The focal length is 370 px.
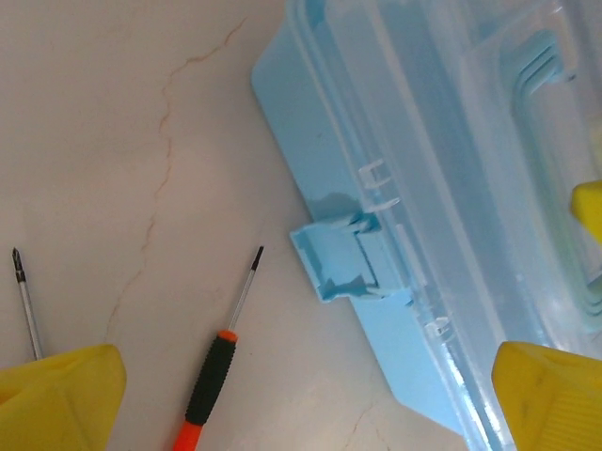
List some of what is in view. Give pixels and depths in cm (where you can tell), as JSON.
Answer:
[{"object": "latch", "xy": [350, 266], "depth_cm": 18.6}, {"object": "tool kit case", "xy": [423, 141]}, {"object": "orange-and-black screwdriver", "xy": [212, 371], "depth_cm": 18.7}]

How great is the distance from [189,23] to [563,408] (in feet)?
0.756

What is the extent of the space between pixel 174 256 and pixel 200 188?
0.039 meters

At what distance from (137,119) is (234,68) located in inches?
2.56

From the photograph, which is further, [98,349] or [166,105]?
[166,105]

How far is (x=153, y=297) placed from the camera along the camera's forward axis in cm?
18.5

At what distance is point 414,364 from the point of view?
0.194 m

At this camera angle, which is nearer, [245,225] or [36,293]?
[36,293]

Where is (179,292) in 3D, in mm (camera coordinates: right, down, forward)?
(-63, 35, 191)

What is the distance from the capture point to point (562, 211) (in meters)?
0.212

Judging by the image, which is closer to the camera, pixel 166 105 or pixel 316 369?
pixel 166 105

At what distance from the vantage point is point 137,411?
0.177 metres

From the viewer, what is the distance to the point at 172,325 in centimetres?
18.8

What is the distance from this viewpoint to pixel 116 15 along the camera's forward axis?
187 millimetres

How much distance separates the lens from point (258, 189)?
0.217 meters

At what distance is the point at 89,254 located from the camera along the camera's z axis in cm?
17.3

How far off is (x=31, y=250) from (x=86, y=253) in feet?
0.070

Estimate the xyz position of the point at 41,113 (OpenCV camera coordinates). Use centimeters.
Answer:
(-12.0, -5.2, 16.8)
